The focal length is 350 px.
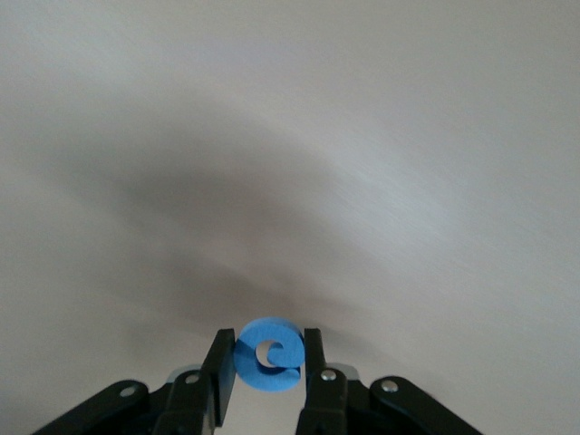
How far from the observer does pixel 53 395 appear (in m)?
0.184

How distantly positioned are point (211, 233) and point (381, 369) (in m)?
0.113

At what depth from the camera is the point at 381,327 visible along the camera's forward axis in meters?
0.180

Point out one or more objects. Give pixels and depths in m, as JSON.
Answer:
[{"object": "blue letter", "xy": [268, 354], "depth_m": 0.149}]

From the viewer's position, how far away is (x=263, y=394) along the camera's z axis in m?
0.184

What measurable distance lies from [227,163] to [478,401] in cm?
18.0

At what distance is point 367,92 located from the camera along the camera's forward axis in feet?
0.548

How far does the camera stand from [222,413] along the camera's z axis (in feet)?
0.420

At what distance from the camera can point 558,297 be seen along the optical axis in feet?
0.583

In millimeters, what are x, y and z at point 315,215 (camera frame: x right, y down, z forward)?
(12, -2, 173)

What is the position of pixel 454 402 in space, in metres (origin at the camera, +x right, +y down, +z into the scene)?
(0.086, 0.098, 0.184)

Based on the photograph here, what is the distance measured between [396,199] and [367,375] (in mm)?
93

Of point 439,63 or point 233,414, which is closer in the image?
point 439,63

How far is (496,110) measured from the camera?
0.168 metres

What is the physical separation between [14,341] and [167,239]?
0.098m

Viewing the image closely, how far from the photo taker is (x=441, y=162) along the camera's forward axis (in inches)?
6.71
